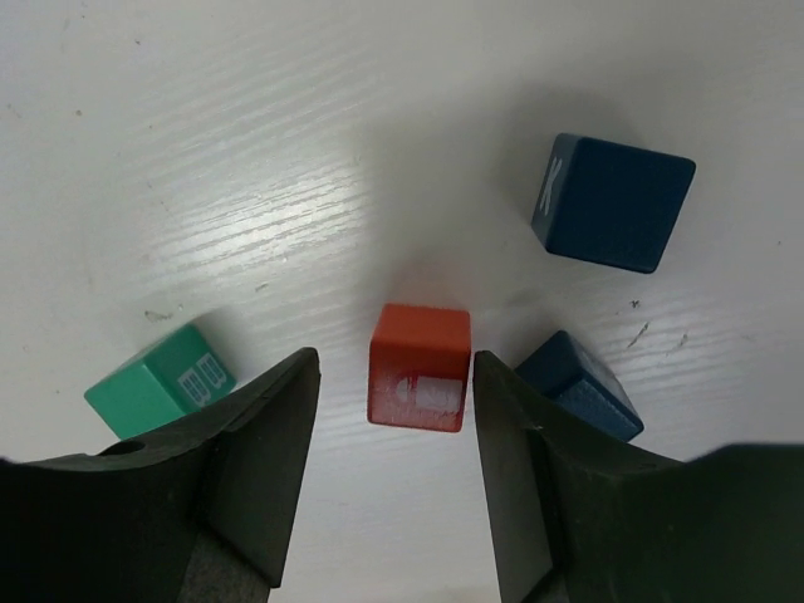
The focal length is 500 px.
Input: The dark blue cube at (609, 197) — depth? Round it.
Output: 12 cm
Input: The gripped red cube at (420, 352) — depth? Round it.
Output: 14 cm
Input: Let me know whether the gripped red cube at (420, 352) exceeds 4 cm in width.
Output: no
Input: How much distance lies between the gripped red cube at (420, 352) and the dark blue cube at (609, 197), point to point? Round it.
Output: 7 cm
